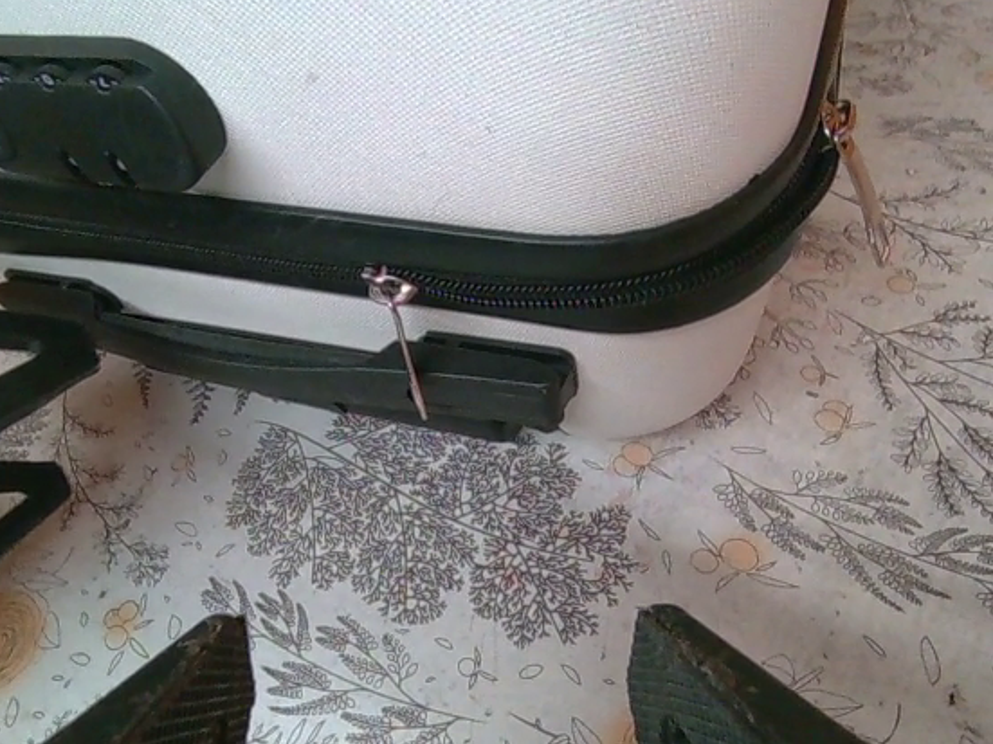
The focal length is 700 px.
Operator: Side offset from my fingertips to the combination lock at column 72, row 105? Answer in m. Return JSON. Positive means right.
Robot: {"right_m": -0.080}
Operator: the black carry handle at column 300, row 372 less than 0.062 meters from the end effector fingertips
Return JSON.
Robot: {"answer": false}
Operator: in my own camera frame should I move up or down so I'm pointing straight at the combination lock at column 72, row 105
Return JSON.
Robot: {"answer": "up"}
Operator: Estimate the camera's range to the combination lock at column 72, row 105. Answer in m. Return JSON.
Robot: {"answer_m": 0.153}
